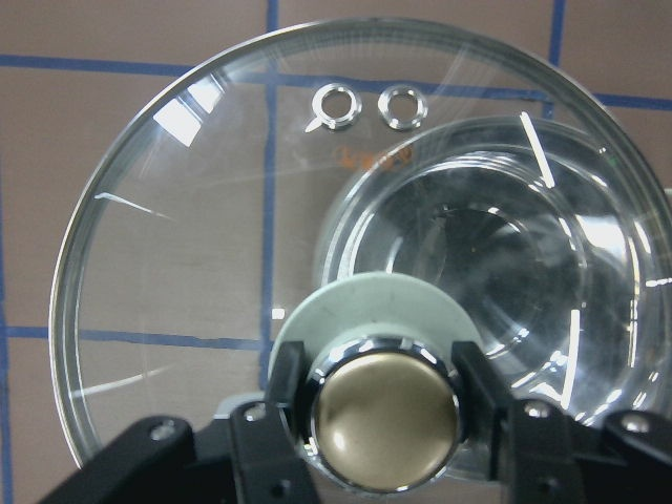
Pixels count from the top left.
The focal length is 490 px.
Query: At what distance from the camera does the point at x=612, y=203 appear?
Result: 19.7 centimetres
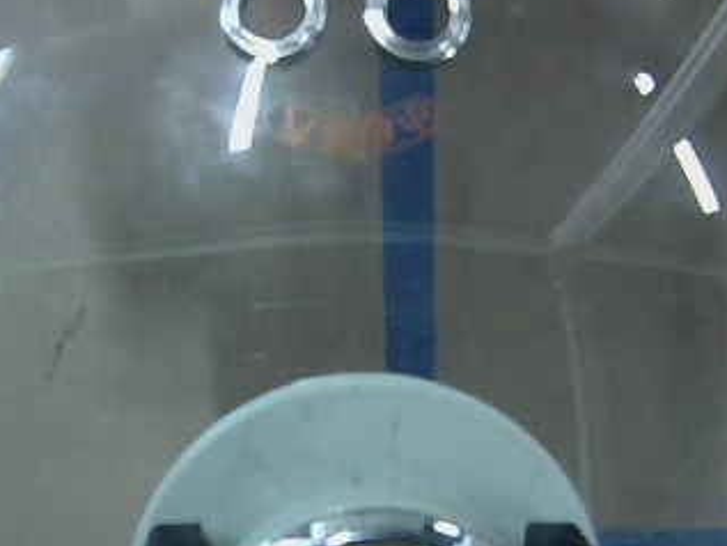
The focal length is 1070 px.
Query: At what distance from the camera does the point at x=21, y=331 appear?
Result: 19.5 centimetres
